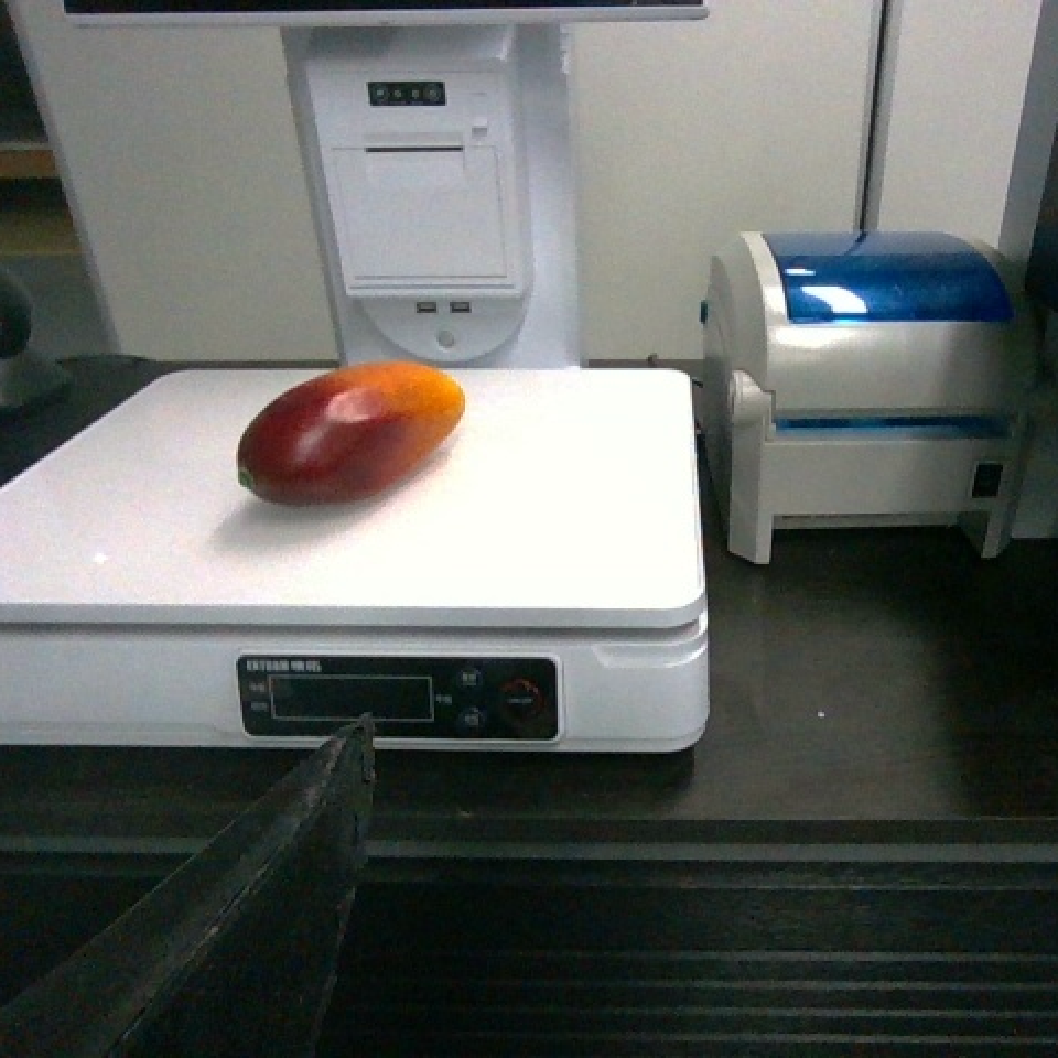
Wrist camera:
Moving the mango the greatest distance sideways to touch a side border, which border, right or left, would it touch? right
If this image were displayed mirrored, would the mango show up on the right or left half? right
